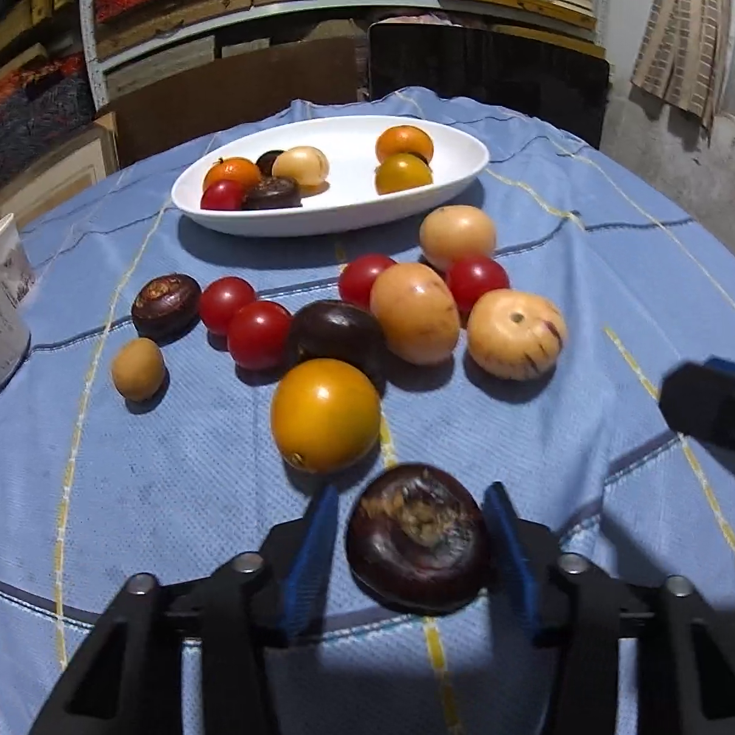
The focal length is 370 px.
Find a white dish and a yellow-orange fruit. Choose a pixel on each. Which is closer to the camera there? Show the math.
White dish: pixel (452, 183), depth ≈ 19.9 cm
Yellow-orange fruit: pixel (325, 415), depth ≈ 11.2 cm
Depths: 11.2 < 19.9
Closer to the camera: yellow-orange fruit
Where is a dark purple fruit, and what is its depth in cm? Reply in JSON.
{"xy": [418, 538], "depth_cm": 10.1}
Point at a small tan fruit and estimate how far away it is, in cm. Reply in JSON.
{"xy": [138, 368], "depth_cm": 13.4}
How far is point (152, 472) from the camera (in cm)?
13.0
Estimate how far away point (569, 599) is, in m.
0.068
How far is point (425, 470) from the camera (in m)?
0.115
